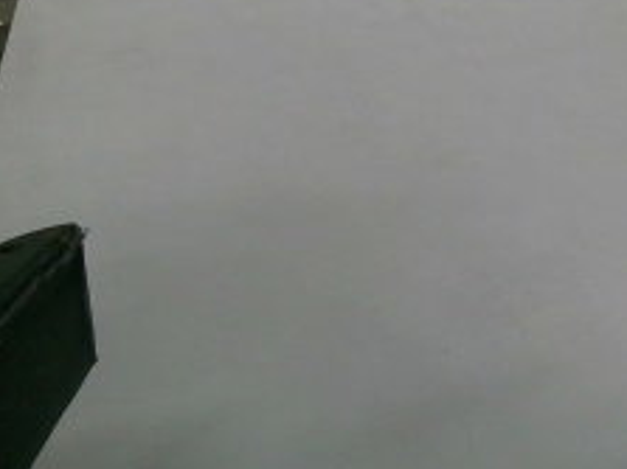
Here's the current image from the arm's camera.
Prompt: Length of the straight line joining the point at (594, 183) and the point at (423, 15) in inches?
Response: 4.1

Prompt: Length of the straight line joining the point at (372, 383) and the point at (496, 200) in inches?
Response: 2.8

Prompt: Length of the straight line joining the point at (172, 366) and the point at (406, 200) in inches?
Response: 3.2

Prompt: Nearer to camera: the point at (172, 366), or the point at (423, 15)?
Response: point at (172, 366)

Prompt: How far away does the point at (406, 200) sit from the point where this was shot in inches?
Response: 7.0

Prompt: is the point at (496, 200) nearer to camera compared to the point at (544, 329)
(yes/no)
Response: No.

